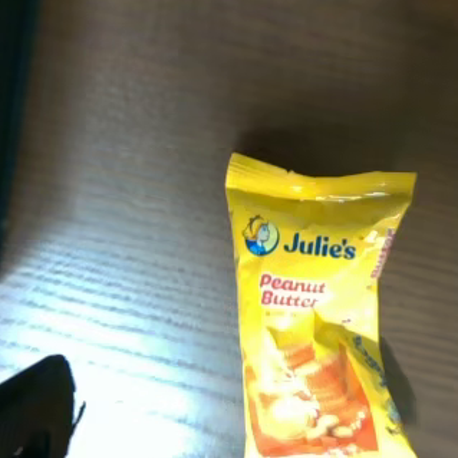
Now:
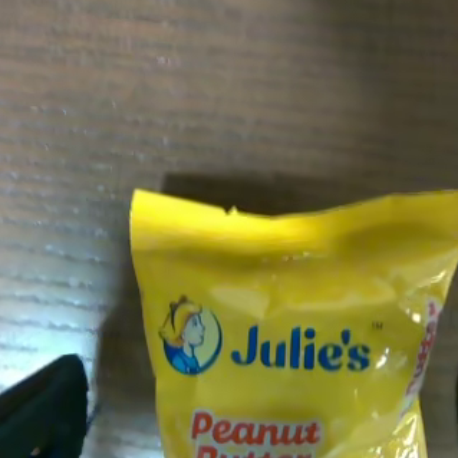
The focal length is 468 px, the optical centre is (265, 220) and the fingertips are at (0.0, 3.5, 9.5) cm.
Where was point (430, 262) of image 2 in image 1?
[392, 208]
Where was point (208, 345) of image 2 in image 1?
[271, 240]
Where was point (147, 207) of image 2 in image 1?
[240, 164]
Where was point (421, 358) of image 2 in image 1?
[380, 257]
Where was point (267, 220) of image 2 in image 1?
[308, 179]
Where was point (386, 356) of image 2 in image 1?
[364, 253]
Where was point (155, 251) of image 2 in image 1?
[243, 189]
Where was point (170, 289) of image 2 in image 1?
[250, 210]
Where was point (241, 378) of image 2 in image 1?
[288, 258]
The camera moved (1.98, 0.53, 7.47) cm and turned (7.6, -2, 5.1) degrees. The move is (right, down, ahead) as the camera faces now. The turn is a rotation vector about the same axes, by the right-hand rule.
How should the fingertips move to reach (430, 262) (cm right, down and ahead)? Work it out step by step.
Match in image 1: (392, 208)
Lens distortion: small
Without the rotation = (392, 208) rotated by (-7.6, 2, -5.1) degrees = (411, 258)
Shift in x = 411 - 430 = -19 px
Pixels from centre = 411 - 265 = 146 px
Depth = (focal length * move right - pixels from centre * move ahead) / shift = (468 * 1.98 - 146 * 7.47) / (-19) = (926.64 - 1090.62) / (-19) = -163.98 / (-19) = 8.6 cm
Right of the camera = (x - centre x) * depth / focal length = (430 - 265) * 8.6 / 468 = 3.0 cm
Down from the camera = (y - centre y) * depth / focal length = (262 - 220) * 8.6 / 468 = 0.8 cm
From the fingertips = (right, down, depth) - fingertips = (3.0, 0.8, 8.6) - (0.0, 3.5, 9.5) = (3.0, -2.7, -0.9) cm
Between the fingers? no
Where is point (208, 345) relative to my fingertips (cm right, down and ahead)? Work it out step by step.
Match in image 1: (271, 240)
Lens distortion: small
Without the rotation = (271, 240) rotated by (-7.6, 2, -5.1) degrees = (292, 302)
Shift in x = 292 - 208 = 84 px
Pixels from centre = 292 - 265 = 27 px
Depth = (focal length * move right - pixels from centre * move ahead) / shift = (468 * 1.98 - 27 * 7.47) / 84 = (926.64 - 201.69) / 84 = 724.95 / 84 = 8.6 cm
Right of the camera = (x - centre x) * depth / focal length = (208 - 265) * 8.6 / 468 = -1.0 cm
Down from the camera = (y - centre y) * depth / focal length = (345 - 220) * 8.6 / 468 = 2.3 cm
From the fingertips = (right, down, depth) - fingertips = (-1.0, 2.3, 8.6) - (0.0, 3.5, 9.5) = (-1.0, -1.2, -0.9) cm
Between the fingers? maybe
